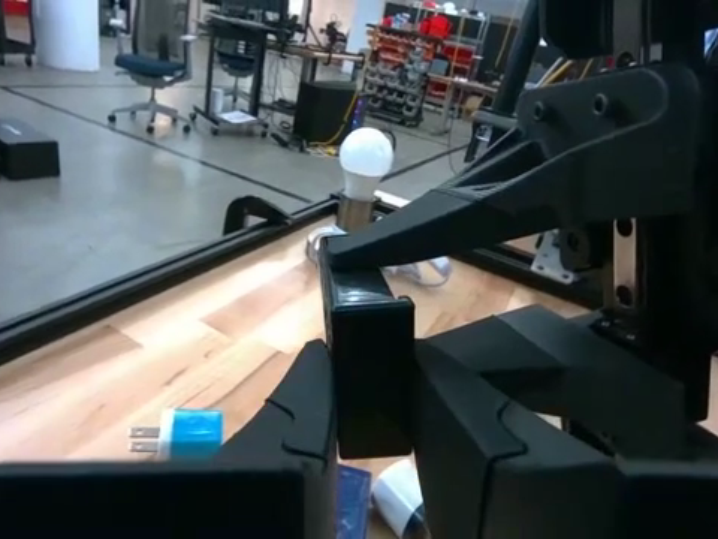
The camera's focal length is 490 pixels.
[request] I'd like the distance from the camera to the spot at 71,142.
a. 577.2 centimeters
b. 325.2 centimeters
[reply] b
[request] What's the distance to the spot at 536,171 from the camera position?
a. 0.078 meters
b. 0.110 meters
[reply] b
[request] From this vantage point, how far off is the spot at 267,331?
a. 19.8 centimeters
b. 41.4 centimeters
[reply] b
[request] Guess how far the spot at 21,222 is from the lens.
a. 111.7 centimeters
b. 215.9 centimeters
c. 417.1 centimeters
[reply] b
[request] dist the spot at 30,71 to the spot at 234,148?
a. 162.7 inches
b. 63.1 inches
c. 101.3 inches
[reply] c
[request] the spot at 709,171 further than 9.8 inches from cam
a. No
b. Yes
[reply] a
